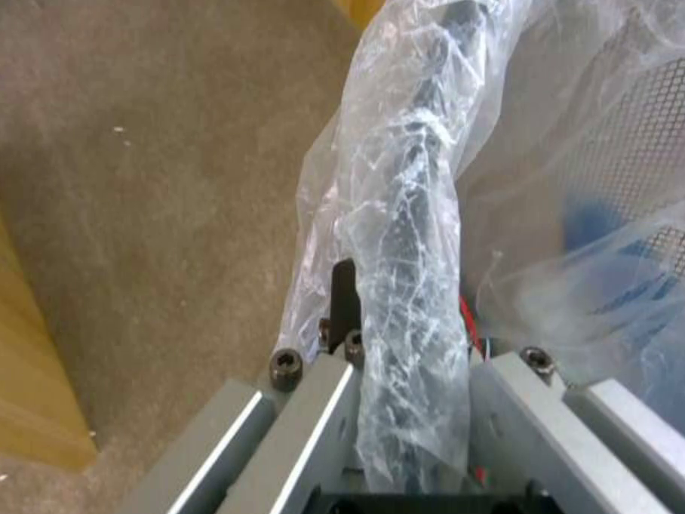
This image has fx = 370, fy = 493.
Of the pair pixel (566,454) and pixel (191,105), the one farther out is pixel (191,105).
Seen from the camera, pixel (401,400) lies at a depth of 9 cm.
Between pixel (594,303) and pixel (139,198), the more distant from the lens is pixel (139,198).
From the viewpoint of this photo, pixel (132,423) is 45 cm away.
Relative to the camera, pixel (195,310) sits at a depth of 51 cm.
